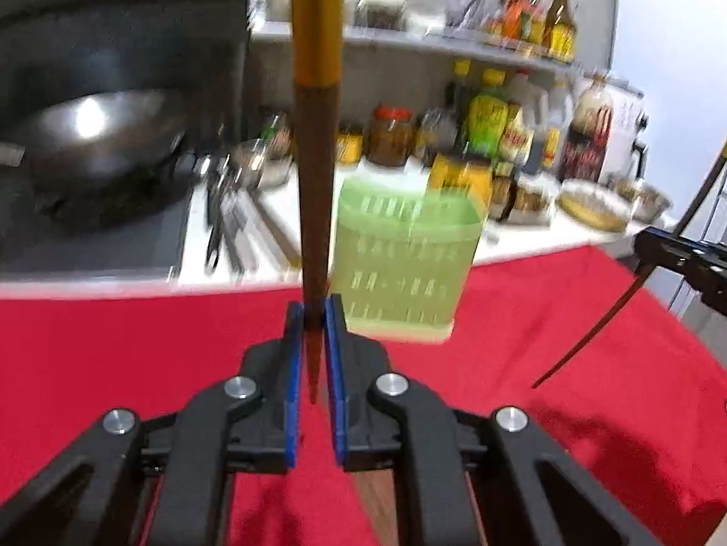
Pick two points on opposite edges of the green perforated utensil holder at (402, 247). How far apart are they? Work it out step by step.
Real span ≈ 15.3 cm
Edges: (395, 337), (413, 193)
Span in the image = sqrt((413 - 395)^2 + (337 - 193)^2) = 145 px
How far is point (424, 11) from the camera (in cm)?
65.6
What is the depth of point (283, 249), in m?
0.521
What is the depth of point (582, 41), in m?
0.835
